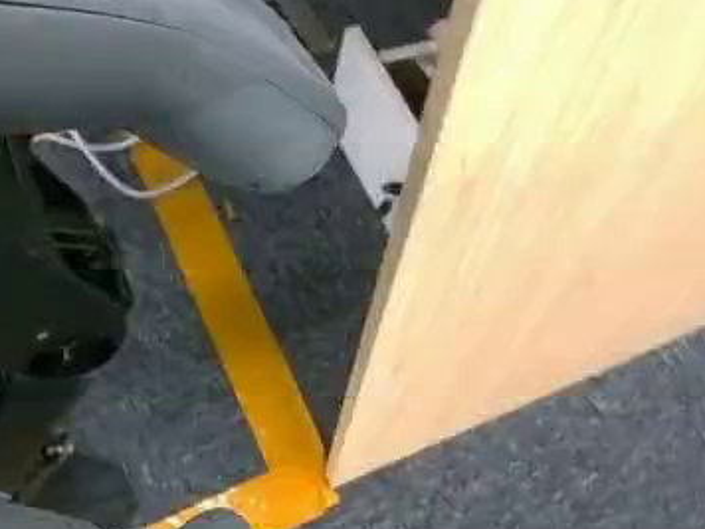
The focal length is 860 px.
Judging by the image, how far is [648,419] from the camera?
0.870 meters

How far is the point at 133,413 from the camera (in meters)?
0.788

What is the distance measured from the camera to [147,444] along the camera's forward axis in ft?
2.539

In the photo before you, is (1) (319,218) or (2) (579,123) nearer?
(2) (579,123)

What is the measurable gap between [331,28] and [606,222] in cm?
63.4

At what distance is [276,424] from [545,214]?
0.391m

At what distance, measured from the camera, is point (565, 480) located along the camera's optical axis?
82.4 cm

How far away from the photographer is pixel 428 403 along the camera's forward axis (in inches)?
28.39

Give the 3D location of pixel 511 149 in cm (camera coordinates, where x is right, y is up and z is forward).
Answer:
(8.0, 5.7, 43.8)

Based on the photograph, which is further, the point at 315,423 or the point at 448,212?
the point at 315,423

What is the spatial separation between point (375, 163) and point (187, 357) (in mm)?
298

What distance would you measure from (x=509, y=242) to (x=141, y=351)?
1.419 ft

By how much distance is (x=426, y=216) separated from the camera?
45.7cm

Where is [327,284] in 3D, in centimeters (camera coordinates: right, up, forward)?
(-2.6, -2.2, 91.3)

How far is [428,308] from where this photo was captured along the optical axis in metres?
0.555

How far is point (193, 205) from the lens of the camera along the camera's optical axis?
3.074 feet

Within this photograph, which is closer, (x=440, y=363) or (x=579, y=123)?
(x=579, y=123)

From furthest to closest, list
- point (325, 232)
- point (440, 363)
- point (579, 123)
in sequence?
point (325, 232) > point (440, 363) > point (579, 123)

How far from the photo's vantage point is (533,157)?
1.493 ft

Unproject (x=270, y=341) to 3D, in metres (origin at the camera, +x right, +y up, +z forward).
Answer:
(-0.083, -0.078, 0.860)

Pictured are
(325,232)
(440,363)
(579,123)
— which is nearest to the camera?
(579,123)

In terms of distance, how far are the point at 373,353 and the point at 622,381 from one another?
16.35 inches

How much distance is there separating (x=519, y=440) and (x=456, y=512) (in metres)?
0.102
